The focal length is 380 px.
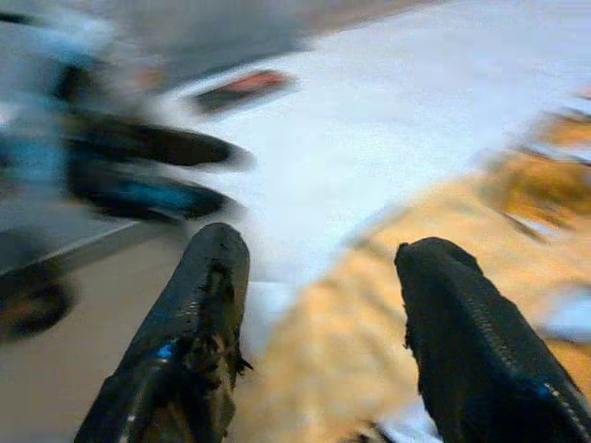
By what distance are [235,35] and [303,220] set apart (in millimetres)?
676

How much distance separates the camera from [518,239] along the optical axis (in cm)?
29.3

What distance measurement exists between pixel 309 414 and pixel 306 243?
17.8 cm

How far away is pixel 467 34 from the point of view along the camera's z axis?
32.97 inches

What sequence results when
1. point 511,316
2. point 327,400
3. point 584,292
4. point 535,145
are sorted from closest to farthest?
point 511,316, point 584,292, point 327,400, point 535,145

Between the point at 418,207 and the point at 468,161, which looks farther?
the point at 468,161

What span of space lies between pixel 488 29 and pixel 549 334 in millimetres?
834

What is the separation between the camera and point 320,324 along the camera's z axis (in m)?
0.33

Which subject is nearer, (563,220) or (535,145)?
(563,220)

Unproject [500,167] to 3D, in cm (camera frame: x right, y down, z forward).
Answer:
(18.6, -4.6, 33.7)

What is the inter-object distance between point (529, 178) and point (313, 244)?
0.713 ft

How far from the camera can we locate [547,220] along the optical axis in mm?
306

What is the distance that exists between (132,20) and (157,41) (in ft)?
0.22

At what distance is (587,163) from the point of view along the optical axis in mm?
341

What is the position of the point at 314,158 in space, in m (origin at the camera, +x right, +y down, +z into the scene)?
(0.030, -0.087, 0.544)

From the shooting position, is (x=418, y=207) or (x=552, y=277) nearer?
(x=552, y=277)

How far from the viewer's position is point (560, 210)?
315 mm

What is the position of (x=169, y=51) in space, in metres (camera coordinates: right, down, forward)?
(-0.298, -0.401, 0.896)

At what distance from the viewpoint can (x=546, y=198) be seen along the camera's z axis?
1.078 feet

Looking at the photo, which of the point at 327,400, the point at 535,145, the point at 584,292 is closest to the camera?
the point at 584,292

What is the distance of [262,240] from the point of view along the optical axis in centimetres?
45.4

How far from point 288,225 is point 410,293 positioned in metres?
0.36

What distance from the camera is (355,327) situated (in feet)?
1.02
